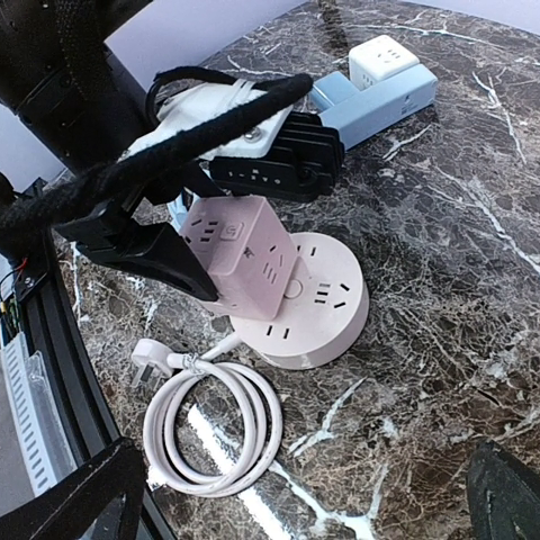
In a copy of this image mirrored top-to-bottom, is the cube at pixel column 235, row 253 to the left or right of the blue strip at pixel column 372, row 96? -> left
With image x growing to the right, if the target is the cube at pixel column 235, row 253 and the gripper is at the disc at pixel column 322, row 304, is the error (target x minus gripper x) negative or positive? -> negative
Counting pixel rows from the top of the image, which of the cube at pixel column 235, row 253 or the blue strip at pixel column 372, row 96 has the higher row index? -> the cube
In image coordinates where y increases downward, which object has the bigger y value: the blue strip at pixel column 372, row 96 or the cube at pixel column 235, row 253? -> the cube
